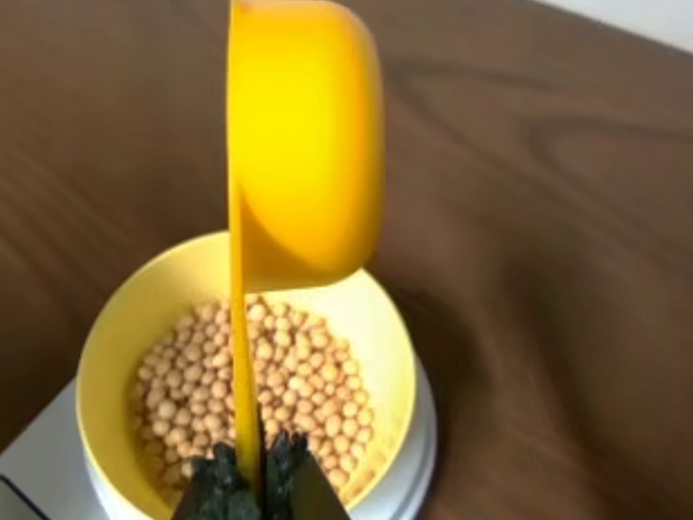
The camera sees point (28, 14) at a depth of 0.490 m.
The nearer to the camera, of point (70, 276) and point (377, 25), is point (70, 276).
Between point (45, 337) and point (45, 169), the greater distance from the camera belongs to point (45, 169).
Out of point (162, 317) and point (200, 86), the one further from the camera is point (200, 86).
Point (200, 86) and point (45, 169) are 0.109 m apart.
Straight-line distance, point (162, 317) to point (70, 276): 0.110 m.
